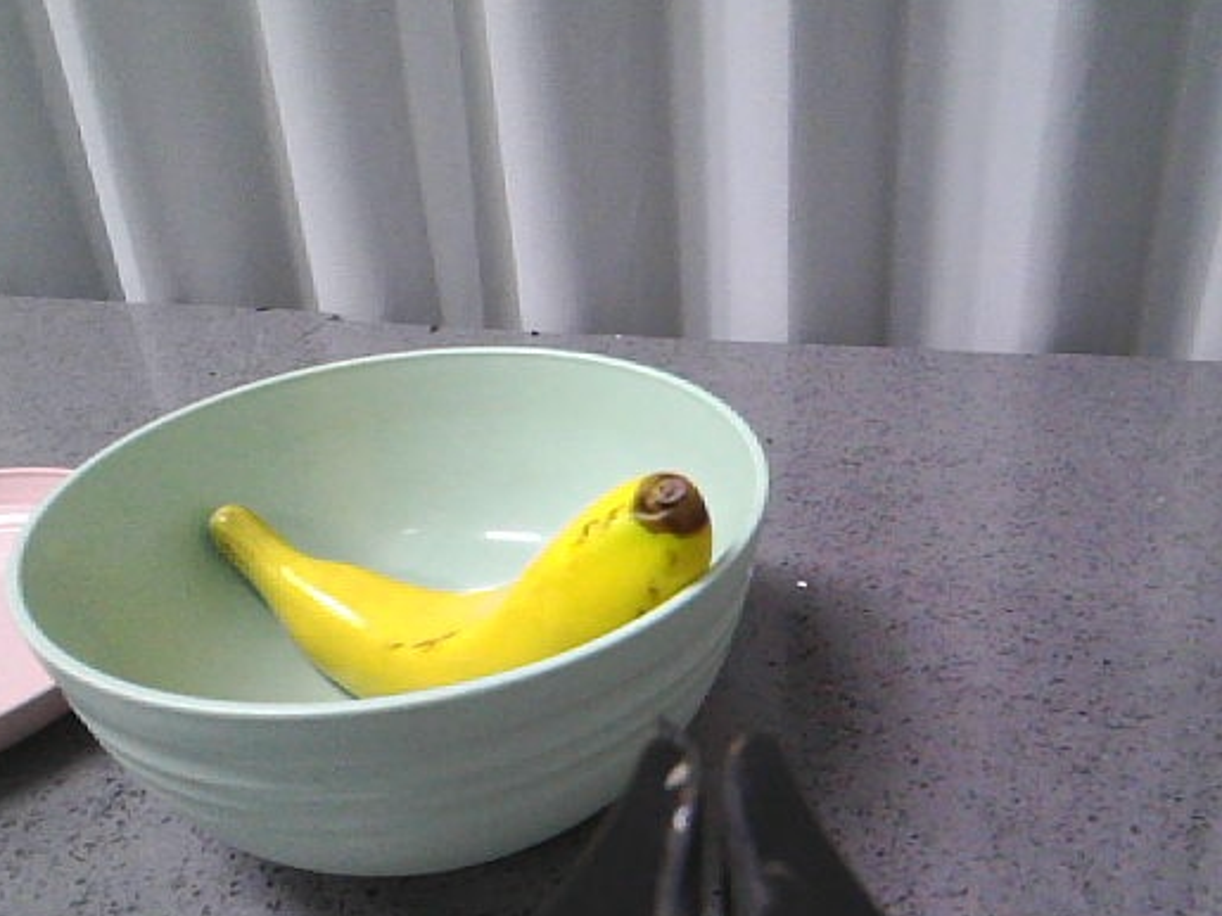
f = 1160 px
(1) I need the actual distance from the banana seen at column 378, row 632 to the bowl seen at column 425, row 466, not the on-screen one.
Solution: It comes to 83 mm.
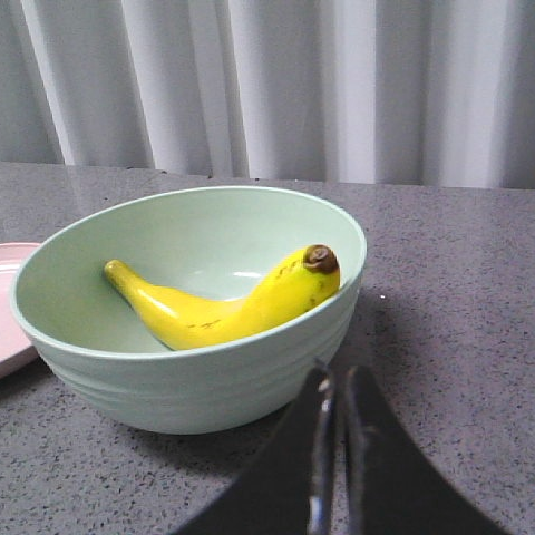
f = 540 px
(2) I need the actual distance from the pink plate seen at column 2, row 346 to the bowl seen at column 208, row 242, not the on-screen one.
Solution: It comes to 161 mm.
